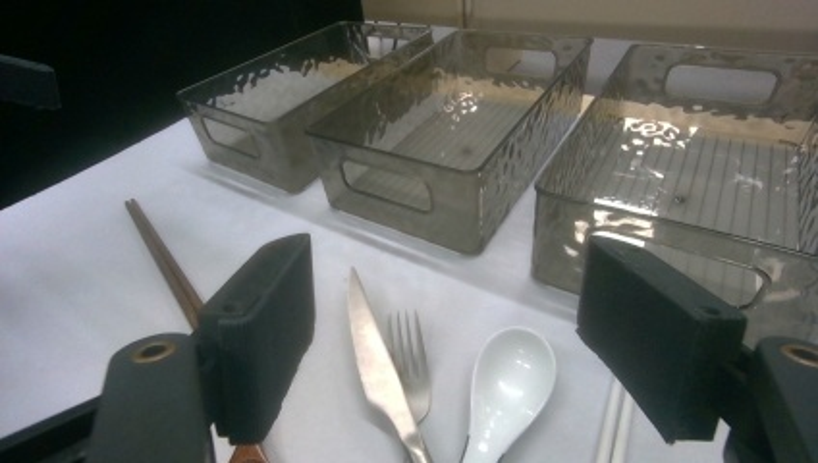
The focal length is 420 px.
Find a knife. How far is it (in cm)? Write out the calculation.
Pixel: (377, 367)
Edge pixels: (361, 377), (393, 364)
Size in pixels = √((393 − 361)² + (377 − 364)²) = 35 px
True size ≈ 1.9 cm
Depth = focal length × true size ÷ size in pixels = 420 × 1.9 ÷ 35 = 22.8 cm
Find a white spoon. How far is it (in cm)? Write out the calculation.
Pixel: (516, 369)
Edge pixels: (471, 392), (545, 402)
Size in pixels = √((545 − 471)² + (402 − 392)²) = 75 px
True size ≈ 3.8 cm
Depth = focal length × true size ÷ size in pixels = 420 × 3.8 ÷ 75 = 21.3 cm
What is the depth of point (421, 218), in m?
0.315
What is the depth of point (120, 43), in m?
0.636
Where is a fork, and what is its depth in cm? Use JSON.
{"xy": [404, 336], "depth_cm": 26.9}
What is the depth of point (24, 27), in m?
0.542
